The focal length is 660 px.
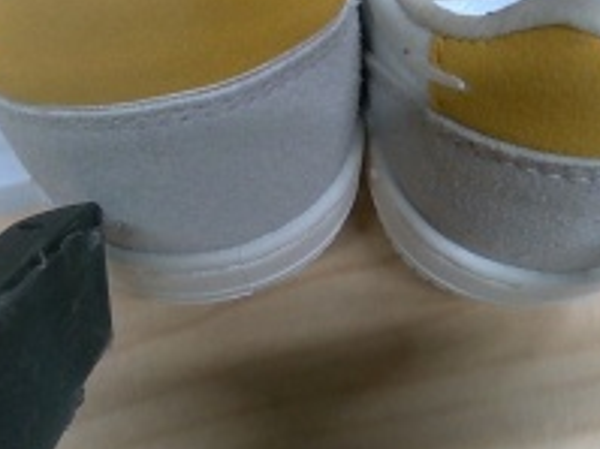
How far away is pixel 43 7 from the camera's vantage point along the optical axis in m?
0.07

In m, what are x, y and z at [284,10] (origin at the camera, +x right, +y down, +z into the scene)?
(-0.002, -0.024, 0.071)

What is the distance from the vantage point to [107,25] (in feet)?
0.22

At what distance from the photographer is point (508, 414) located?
0.13m

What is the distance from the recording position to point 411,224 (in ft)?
0.33

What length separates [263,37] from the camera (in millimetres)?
72

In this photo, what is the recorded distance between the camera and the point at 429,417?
0.435ft

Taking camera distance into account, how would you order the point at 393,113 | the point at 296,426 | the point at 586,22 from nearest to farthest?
the point at 586,22 < the point at 393,113 < the point at 296,426

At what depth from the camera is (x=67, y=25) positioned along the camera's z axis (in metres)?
0.07

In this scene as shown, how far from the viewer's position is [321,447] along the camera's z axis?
5.15 inches

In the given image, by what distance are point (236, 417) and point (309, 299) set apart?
28 mm

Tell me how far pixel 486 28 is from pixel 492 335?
8.4cm

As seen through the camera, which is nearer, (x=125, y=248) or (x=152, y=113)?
(x=152, y=113)

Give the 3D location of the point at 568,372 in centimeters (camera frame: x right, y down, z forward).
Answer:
(5.6, 3.1, 13.6)

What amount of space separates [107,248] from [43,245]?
2.2 cm

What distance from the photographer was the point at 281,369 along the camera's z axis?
13.6 centimetres

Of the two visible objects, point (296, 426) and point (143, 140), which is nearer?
point (143, 140)

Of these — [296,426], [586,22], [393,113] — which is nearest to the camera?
[586,22]

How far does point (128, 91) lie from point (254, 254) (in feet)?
0.12

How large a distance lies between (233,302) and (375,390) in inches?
1.36

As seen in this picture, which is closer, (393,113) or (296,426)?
(393,113)

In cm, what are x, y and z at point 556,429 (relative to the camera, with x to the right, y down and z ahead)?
(5.2, 4.1, 13.2)

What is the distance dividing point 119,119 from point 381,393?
0.274 ft
